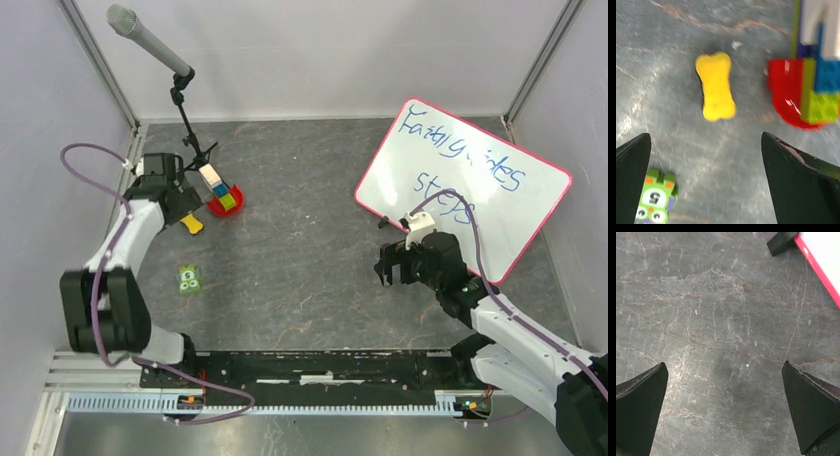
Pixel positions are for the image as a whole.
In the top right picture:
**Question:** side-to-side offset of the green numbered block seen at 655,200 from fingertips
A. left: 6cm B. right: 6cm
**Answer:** A

